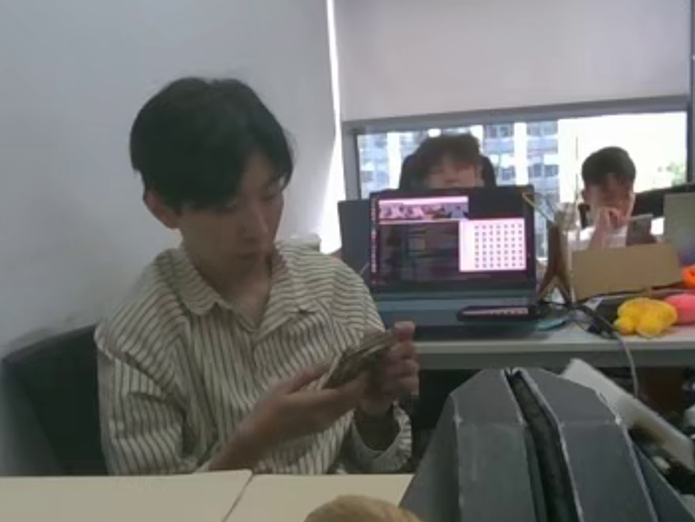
Is it the case that the point at (568, 409) is closer to the camera than the desk at (666, 332)? Write 1 for yes and 0 for no. -> 1
Is it the case that the point at (134, 143) is closer to the camera than the point at (610, 429)? Write 1 for yes and 0 for no. -> 0
Is it the case that the point at (265, 352) is closer to the camera than the point at (674, 338)? Write 1 for yes and 0 for no. -> 1
What's the z-distance of the point at (263, 128) from the camera? Roughly is fine. -> Somewhere near 971 mm.
the depth at the point at (255, 130)? Roughly is fine. -> I'd say 960 mm.
What is the distance between the point at (255, 130) and the point at (134, 143), measured point to point? Roughly is fine. -> 145 mm
